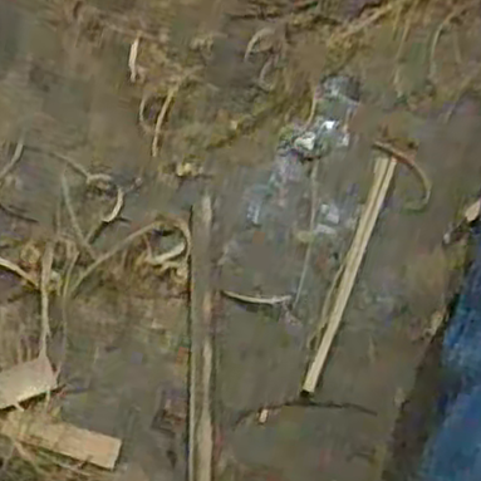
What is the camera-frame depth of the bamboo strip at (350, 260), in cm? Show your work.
Opposite edges: (388, 156), (310, 393)
Physical span across the line of sight ~ 20.3 cm
Apparent span = sqrt((388 - 310)**2 + (393 - 156)**2) = 250 px
Focal length ~ 890 px
Depth = focal length * physical span / apparent span = 890 * 20.3 / 250 = 72.3 cm
